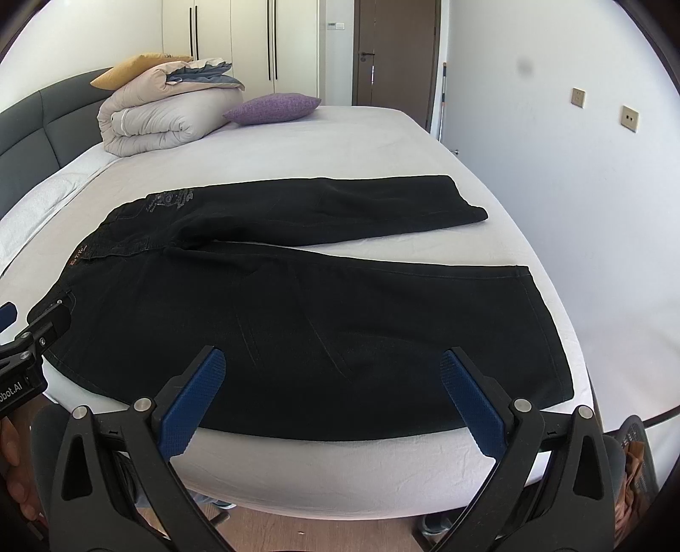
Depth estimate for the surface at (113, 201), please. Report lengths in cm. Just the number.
56.4
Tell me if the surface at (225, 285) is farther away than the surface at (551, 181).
no
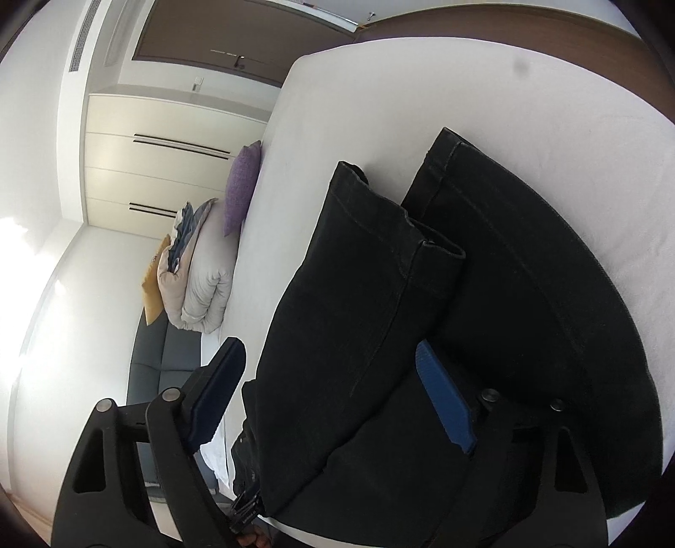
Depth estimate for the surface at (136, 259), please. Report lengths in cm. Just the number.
224.4
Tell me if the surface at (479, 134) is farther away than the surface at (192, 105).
no
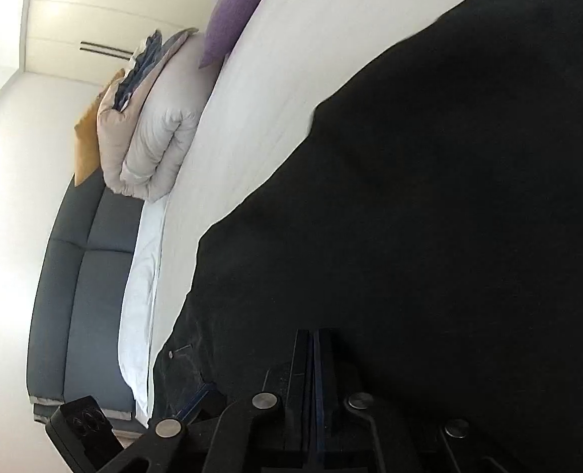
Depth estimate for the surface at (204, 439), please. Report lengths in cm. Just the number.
6.7
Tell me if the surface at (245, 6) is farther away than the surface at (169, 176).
no
